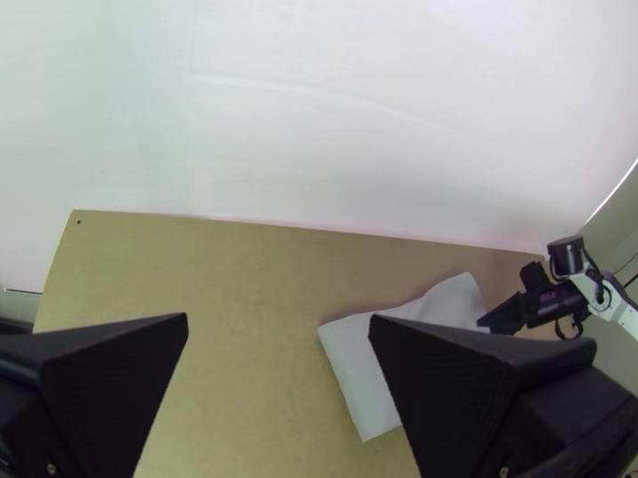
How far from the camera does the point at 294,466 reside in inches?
11.70

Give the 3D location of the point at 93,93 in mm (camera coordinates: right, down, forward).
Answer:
(-273, -187, 272)

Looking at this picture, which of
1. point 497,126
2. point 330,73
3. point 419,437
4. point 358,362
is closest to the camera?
point 419,437

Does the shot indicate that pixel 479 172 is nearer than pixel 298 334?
No

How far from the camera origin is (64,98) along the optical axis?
0.259 m

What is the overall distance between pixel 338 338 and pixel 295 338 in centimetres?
6.0

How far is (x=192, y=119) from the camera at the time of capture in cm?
34.7

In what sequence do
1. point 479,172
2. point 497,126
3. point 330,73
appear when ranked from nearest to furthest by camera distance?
point 330,73
point 497,126
point 479,172

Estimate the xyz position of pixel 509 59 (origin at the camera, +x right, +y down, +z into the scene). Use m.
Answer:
(0.299, -0.266, 0.335)

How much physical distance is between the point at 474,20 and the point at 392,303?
0.453 m

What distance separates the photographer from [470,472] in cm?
4.8

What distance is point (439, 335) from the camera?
70 millimetres

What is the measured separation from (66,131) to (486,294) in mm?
818

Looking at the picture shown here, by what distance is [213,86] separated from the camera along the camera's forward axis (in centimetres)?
31.9

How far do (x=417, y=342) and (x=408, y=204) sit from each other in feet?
1.669

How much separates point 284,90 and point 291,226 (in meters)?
0.247

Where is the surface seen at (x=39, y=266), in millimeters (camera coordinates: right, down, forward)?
(-647, 65, 491)

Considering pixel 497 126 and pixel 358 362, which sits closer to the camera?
pixel 358 362

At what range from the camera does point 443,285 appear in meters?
0.532

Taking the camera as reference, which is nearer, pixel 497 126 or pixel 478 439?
pixel 478 439

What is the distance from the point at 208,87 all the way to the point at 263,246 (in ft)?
0.852

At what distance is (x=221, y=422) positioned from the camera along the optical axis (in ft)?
1.001

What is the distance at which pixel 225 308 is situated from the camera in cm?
39.8
